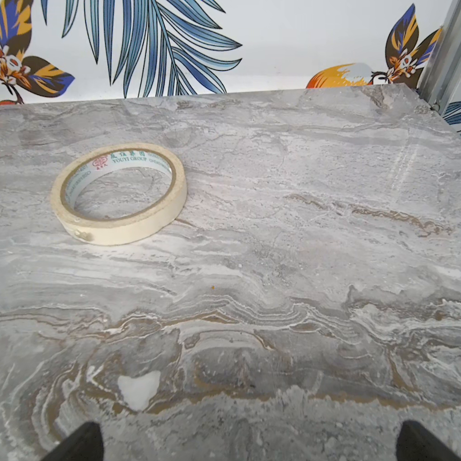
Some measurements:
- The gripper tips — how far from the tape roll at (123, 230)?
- 0.159 metres
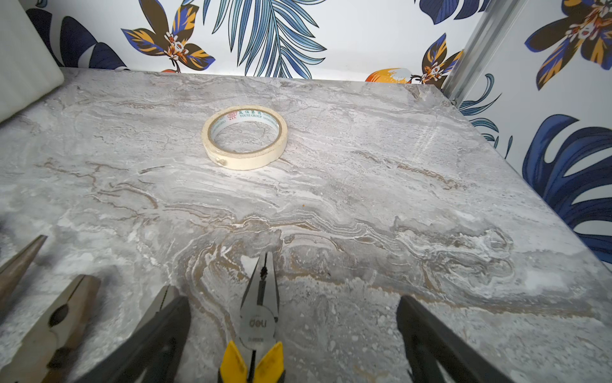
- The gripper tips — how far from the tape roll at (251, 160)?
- 0.154 metres
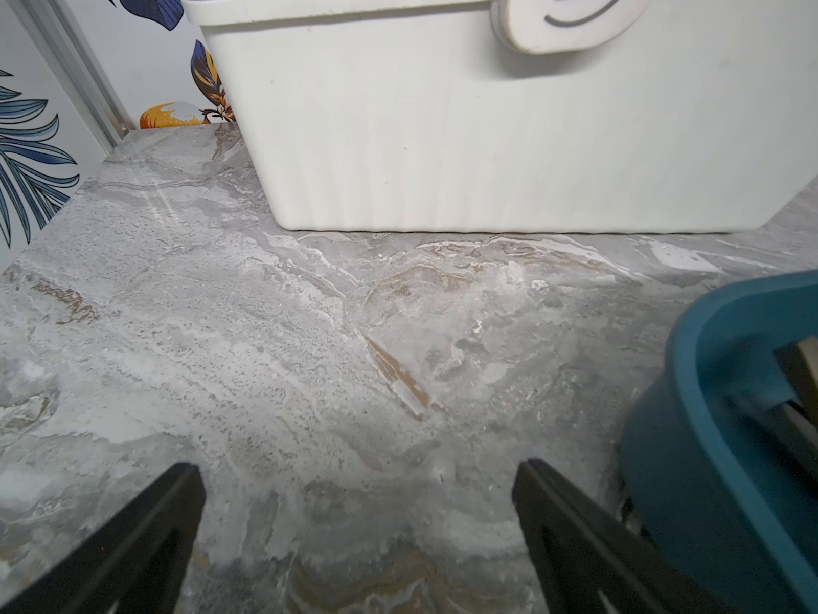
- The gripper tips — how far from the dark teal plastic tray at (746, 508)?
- 0.088 metres
